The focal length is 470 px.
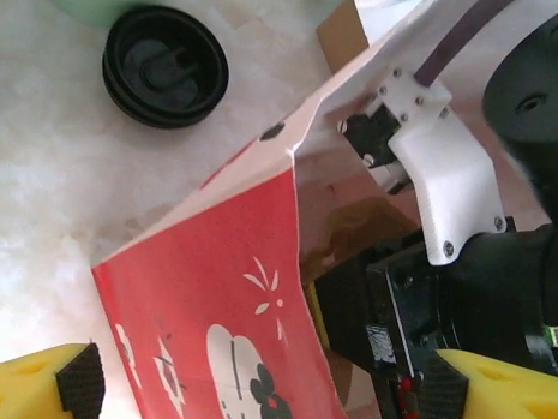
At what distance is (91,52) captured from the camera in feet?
1.119

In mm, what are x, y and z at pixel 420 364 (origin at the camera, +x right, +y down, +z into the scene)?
(51, 56, 174)

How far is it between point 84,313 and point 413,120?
0.244m

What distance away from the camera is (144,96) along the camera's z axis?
32.3 cm

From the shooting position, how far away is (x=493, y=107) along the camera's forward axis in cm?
11.4

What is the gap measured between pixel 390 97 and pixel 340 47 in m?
0.258

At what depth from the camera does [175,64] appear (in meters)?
0.350

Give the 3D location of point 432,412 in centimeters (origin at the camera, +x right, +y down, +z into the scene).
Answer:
(3.0, 3.9, 9.3)

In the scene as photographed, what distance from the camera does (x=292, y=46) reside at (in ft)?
1.391

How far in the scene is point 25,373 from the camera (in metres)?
0.076

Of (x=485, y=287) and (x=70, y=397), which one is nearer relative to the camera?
(x=70, y=397)

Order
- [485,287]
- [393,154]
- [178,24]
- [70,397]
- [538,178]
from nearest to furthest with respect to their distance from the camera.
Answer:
[70,397] → [538,178] → [485,287] → [393,154] → [178,24]

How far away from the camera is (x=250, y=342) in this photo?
0.430 feet

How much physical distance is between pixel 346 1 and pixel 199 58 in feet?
0.451

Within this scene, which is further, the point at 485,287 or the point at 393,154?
the point at 393,154

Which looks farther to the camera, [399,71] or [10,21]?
[10,21]

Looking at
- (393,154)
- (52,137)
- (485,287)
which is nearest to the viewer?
(485,287)

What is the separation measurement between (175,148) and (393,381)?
0.240m

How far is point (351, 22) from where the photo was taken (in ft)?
1.304

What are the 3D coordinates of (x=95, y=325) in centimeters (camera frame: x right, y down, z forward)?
(-12.2, 7.8, 31.1)

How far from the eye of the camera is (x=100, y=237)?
0.322 metres

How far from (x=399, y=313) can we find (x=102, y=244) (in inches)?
8.79

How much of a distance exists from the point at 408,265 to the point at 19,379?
0.138m
